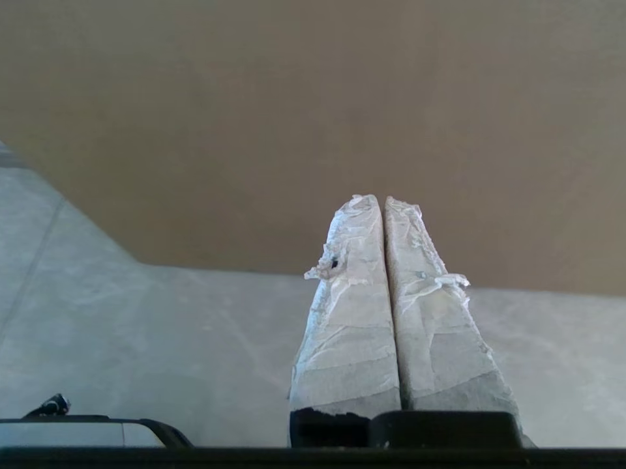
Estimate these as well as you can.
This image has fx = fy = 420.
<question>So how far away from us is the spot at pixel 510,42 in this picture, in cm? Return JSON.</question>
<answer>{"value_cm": 29.9}</answer>
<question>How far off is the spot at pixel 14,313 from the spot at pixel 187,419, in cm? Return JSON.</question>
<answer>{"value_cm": 38.5}</answer>
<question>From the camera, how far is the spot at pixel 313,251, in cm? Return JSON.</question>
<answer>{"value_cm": 66.7}</answer>
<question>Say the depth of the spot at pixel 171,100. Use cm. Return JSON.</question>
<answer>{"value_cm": 39.8}</answer>
